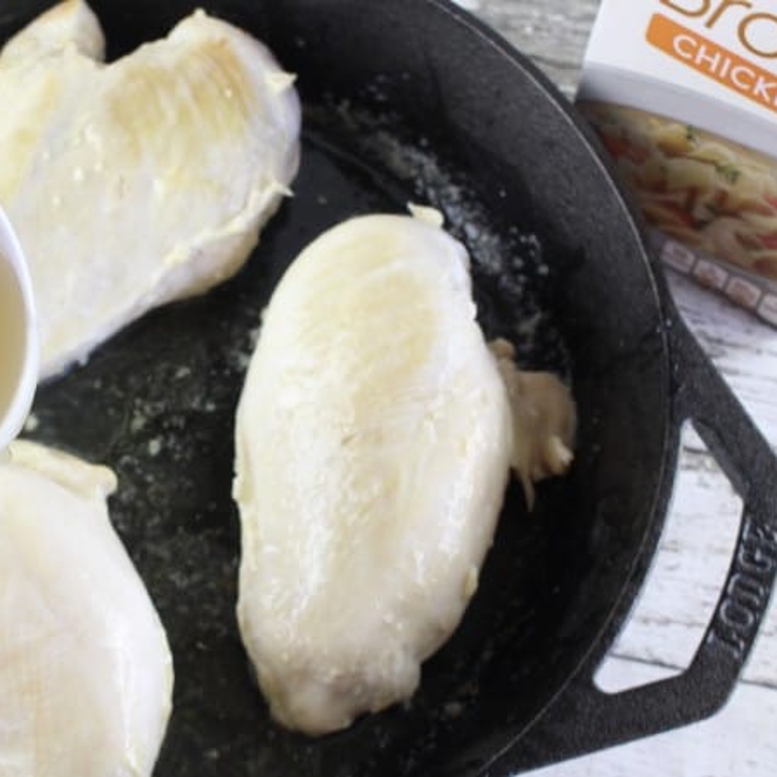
To grasp the raw chicken breast at <366, 469>, the gripper must open about 69mm.
A ruler laid along the raw chicken breast at <366, 469> would read about 132mm.
By my estimate, the raw chicken breast at <366, 469> is 553mm from the camera.
